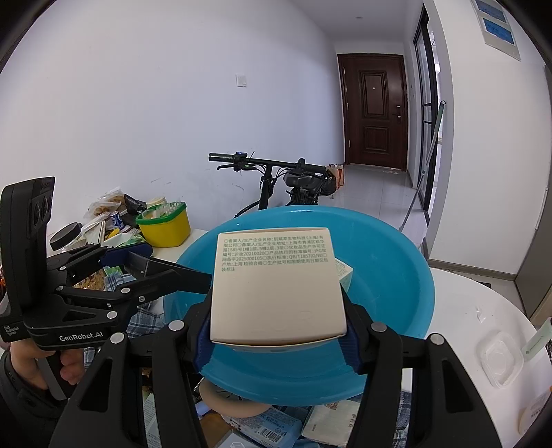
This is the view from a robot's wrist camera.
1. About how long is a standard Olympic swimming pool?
A standard Olympic swimming pool is 50 metres long.
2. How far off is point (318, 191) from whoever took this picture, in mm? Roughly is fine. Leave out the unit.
1556
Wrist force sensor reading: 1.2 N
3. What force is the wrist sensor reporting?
1.2 N
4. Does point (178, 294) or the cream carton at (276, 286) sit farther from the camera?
point (178, 294)
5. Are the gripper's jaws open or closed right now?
Partly open
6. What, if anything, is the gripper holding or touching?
A cream box with printed text
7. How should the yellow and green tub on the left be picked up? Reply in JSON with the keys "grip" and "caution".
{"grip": "hold it gently by its sides", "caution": "keep it upright so nothing inside falls out"}
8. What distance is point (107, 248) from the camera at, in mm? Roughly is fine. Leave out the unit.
166
